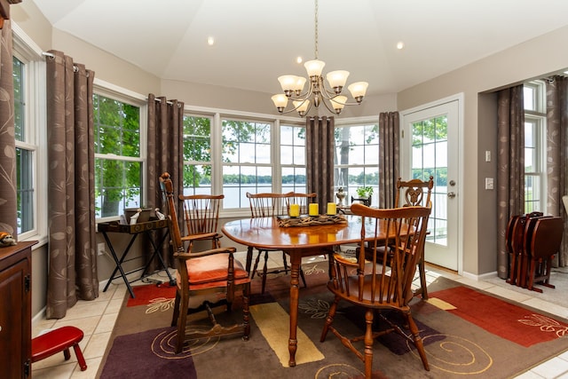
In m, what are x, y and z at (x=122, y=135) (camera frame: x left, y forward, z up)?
(1.84, 3.32, 0.62)

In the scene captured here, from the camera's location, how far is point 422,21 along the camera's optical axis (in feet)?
9.99

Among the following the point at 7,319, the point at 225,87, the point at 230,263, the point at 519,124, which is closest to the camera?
the point at 7,319

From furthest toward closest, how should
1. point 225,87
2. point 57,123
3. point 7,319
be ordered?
point 225,87
point 57,123
point 7,319

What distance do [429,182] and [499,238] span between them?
1.53 metres

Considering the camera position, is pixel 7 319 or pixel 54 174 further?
pixel 54 174

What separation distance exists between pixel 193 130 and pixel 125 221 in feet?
5.15

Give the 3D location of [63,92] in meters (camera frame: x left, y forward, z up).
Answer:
(1.82, 2.39, 0.80)

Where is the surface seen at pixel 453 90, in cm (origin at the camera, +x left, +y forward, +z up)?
(-201, 346, 118)

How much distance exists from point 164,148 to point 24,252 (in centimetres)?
229

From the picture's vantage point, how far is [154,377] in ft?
5.30

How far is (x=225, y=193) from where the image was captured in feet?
13.6

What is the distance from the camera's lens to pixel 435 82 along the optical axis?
3689mm

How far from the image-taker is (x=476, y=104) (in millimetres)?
3205

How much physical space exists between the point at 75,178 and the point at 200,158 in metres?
1.60

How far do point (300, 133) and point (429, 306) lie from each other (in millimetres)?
3052

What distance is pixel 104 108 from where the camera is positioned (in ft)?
10.1

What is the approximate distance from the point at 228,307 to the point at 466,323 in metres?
1.88

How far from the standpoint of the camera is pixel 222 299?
259 cm

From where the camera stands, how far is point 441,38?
124 inches

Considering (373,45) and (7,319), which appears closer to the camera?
(7,319)

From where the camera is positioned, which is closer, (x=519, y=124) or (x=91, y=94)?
(x=91, y=94)

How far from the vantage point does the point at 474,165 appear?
3242 mm
